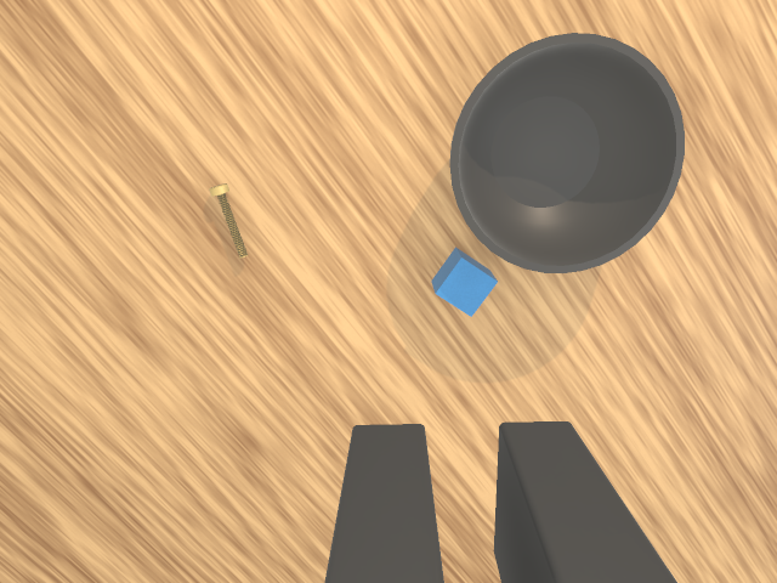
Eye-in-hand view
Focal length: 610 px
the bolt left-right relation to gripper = left
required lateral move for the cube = right
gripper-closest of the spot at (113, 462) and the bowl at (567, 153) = the bowl
